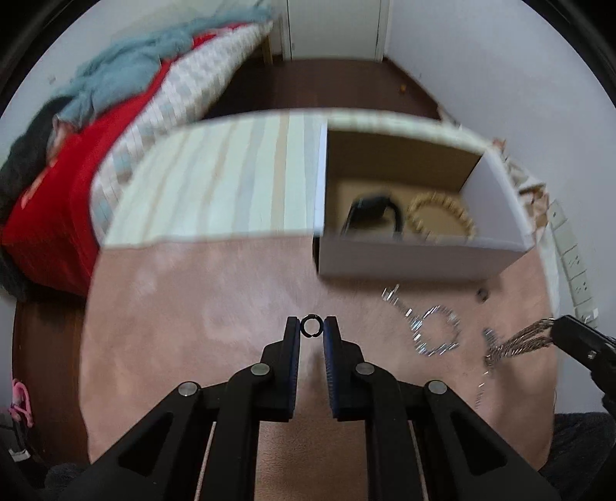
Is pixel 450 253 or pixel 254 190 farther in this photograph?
pixel 254 190

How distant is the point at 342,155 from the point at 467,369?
240 mm

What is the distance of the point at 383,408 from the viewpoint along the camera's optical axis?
5.8 cm

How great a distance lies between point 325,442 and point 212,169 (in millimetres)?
316

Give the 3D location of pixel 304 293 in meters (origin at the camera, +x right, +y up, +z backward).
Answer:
(-0.004, -0.027, -0.198)

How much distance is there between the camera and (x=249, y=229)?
0.226 meters

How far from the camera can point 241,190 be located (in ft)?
0.816

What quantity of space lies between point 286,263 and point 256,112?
4.081 ft

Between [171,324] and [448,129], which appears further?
[448,129]

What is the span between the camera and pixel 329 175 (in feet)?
0.811

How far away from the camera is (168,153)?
0.292 metres

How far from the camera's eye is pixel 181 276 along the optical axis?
0.206 m

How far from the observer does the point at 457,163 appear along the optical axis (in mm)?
205

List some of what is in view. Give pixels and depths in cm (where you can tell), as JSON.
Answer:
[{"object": "small dark ring", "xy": [311, 325]}, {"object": "red blanket", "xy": [66, 193]}, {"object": "teal cloth", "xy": [127, 66]}, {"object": "pink cloth", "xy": [200, 308], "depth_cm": 19.3}, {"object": "chain", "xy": [516, 343]}]

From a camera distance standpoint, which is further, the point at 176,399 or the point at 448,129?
the point at 448,129

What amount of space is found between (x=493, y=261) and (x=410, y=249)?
89 mm

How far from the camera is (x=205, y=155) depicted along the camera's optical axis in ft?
0.924

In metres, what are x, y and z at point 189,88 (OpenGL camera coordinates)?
(-0.290, 0.420, -0.403)
